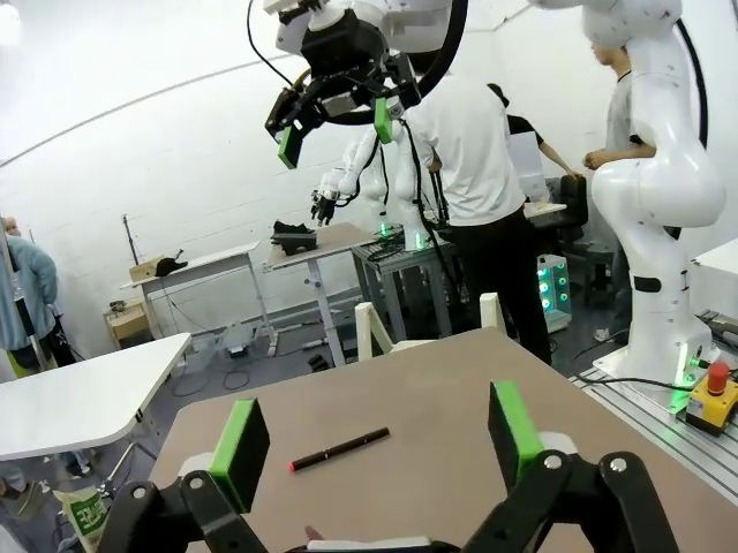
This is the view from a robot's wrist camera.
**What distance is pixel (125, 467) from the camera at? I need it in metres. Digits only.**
2.03

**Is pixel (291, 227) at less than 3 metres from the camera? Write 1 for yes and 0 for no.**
1

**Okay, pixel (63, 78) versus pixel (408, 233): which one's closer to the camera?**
pixel (408, 233)

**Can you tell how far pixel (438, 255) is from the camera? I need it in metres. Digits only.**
2.25

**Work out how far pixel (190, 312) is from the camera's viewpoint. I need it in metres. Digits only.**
3.88

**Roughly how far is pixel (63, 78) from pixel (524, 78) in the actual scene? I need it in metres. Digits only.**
4.95

